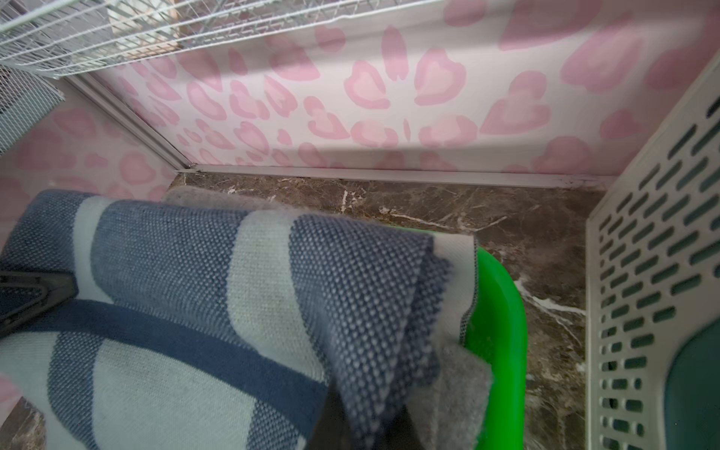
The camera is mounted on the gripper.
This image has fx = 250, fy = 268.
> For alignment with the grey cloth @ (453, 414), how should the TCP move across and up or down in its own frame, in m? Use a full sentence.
To line the gripper up with the grey cloth @ (453, 414) in its own frame, it should move 0.054 meters to the right and 0.065 meters down.
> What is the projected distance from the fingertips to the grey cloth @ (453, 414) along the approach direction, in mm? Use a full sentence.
The along-axis distance from the fingertips to the grey cloth @ (453, 414) works out to 21 millimeters.
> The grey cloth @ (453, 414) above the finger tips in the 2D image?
No.
